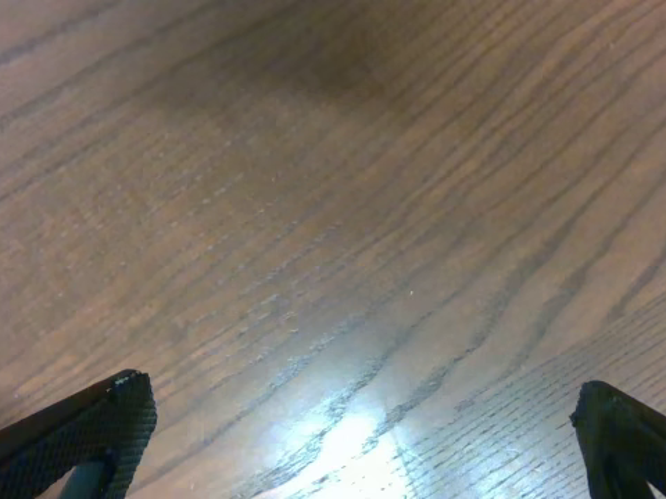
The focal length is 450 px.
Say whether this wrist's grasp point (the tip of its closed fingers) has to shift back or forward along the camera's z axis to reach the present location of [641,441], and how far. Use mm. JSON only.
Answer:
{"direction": "back", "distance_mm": 24}

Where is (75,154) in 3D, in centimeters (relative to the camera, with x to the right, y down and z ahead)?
(-11.3, -4.2, 20.4)

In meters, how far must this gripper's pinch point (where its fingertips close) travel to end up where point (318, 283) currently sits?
0.111

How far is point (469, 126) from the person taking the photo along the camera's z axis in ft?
0.625

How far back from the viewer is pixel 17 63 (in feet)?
0.662

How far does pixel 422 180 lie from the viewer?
0.639 feet

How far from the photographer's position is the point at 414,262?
19.9cm

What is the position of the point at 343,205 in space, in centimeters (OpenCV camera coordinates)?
(0.5, -1.9, 19.9)

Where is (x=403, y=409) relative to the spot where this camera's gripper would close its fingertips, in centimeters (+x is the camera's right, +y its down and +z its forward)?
(2.7, 4.0, 11.3)

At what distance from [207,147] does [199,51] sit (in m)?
0.041

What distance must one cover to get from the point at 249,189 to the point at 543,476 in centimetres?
19.2

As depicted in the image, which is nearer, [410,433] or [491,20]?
[491,20]

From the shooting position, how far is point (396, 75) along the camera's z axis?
0.190 m

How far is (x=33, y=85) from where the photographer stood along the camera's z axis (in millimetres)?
202

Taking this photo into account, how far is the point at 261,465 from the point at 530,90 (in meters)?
0.210

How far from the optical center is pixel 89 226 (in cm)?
20.8

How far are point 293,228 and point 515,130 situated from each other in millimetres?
105

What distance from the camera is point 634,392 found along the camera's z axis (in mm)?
199

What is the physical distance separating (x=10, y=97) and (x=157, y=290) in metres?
0.105

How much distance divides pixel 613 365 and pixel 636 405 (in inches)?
5.79

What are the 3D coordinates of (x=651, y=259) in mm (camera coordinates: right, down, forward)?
(142, 5, 191)

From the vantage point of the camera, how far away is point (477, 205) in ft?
0.638

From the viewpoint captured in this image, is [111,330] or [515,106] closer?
[515,106]

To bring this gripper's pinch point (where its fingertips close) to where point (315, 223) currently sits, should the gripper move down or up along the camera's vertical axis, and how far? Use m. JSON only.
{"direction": "up", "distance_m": 0.046}

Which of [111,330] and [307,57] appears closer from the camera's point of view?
[307,57]
